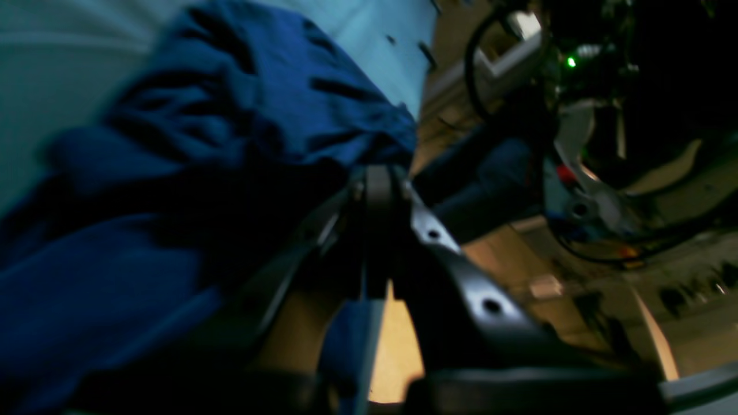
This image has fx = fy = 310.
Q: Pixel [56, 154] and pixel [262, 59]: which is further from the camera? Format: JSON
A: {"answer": "pixel [262, 59]"}
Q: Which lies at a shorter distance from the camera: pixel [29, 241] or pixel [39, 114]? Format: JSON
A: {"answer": "pixel [29, 241]"}
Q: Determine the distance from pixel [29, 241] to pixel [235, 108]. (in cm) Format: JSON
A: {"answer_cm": 12.4}
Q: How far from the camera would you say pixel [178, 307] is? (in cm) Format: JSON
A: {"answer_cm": 14.8}
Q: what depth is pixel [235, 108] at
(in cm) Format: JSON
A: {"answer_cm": 20.6}
